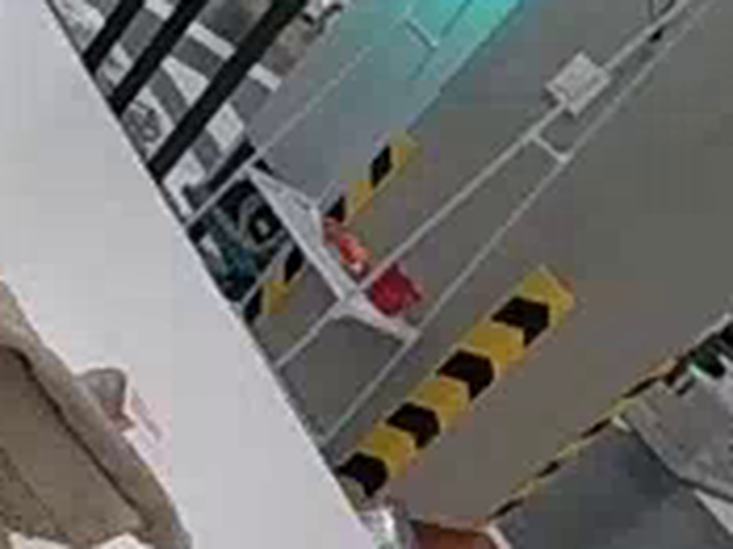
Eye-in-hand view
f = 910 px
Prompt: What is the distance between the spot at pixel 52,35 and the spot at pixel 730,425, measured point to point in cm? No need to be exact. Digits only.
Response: 633

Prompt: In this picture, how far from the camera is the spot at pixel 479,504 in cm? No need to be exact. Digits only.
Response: 279

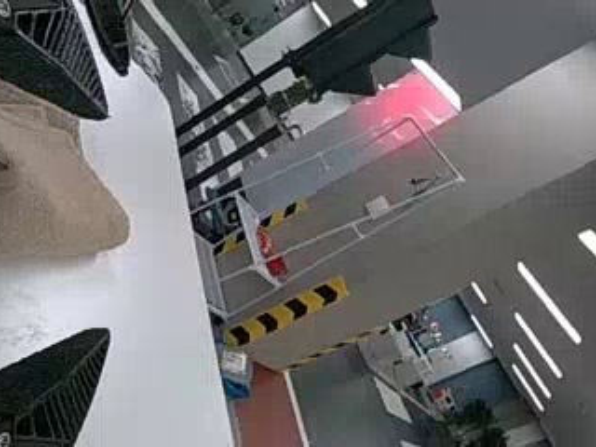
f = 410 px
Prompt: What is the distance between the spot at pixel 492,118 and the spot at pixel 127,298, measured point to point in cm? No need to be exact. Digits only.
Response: 241

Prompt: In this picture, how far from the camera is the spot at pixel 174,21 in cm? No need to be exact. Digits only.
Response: 575

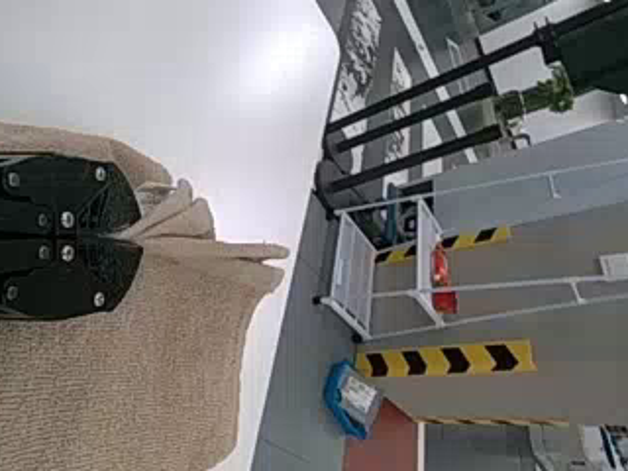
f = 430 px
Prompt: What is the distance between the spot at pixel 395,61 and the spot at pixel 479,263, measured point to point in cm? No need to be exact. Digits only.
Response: 274

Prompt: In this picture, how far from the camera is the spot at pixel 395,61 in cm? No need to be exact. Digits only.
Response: 418

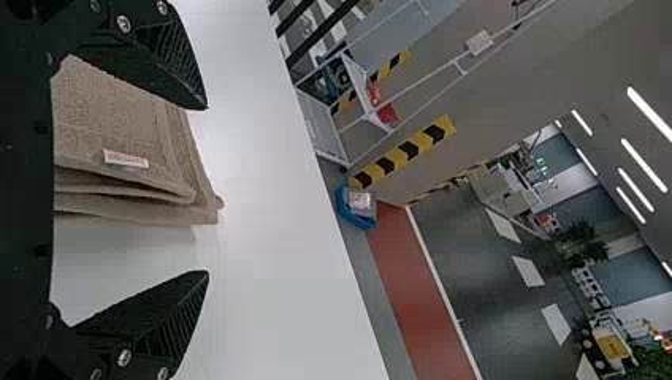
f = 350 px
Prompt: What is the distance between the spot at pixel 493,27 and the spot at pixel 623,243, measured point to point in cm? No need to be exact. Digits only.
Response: 1104

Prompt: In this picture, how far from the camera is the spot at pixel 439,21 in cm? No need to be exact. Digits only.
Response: 225

